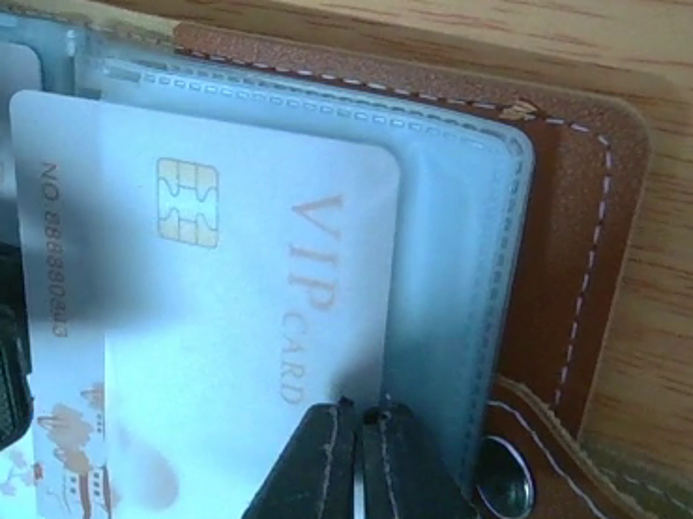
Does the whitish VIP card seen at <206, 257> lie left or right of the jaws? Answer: Left, that's it.
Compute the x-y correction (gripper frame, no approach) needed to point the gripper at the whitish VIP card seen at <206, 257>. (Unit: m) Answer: Move the gripper 0.019 m to the left and 0.023 m up.
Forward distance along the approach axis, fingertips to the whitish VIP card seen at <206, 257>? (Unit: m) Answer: Roughly 0.008 m.
